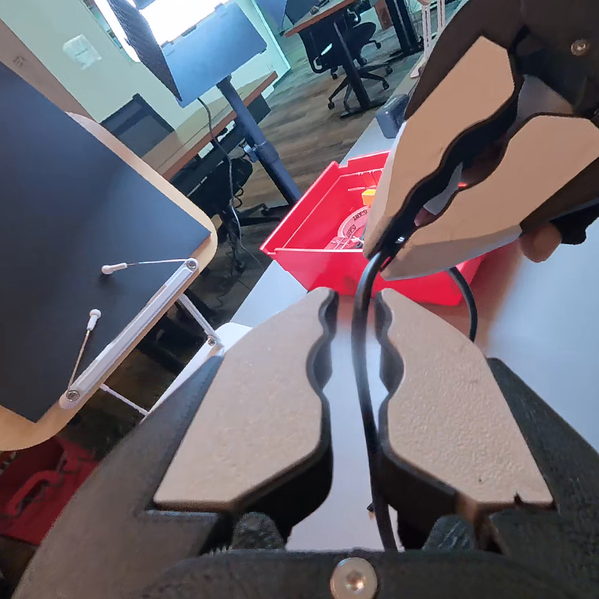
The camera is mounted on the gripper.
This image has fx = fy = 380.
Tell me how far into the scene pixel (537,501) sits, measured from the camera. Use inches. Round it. 2 inches.
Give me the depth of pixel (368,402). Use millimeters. 137 millimeters.
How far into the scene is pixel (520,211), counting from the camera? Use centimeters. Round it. 13 centimeters.
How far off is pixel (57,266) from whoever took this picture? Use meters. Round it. 0.47 meters.
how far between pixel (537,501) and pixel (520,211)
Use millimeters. 108 millimeters.
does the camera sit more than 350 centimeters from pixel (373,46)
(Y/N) Y.
